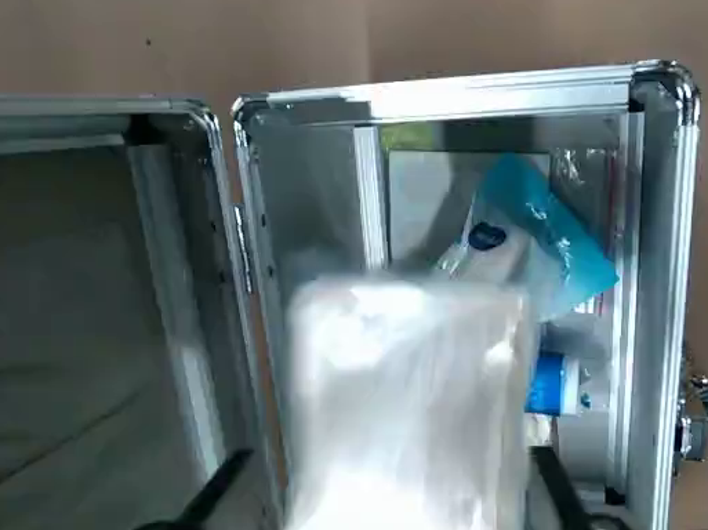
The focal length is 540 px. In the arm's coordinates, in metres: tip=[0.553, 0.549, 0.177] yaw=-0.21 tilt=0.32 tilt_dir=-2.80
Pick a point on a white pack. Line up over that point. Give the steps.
White pack: pixel (406, 421)
Going straight down, the gripper lands at: (413, 431)
Error right in the picture: about -0.003 m
Error up in the picture: about 0.003 m
Picture right, in the arm's axes = (cos(yaw), sin(yaw)) = (cos(-0.21), sin(-0.21)) = (0.978, -0.208)
Picture up, in the arm's axes = (-sin(yaw), cos(yaw)) = (0.208, 0.978)
Move = error right * picture right + error up * picture up = -0.003 * (0.978, -0.208) + 0.003 * (0.208, 0.978) = (-0.002, 0.004) m
Goal = tip + move = (0.553, 0.549) + (-0.002, 0.004) = (0.551, 0.553) m
Length of the move = sqrt((-0.002)^2 + 0.004^2) = 0.004 m
Already lined up (within 0.02 m)? 0.004 < 0.02, so yes
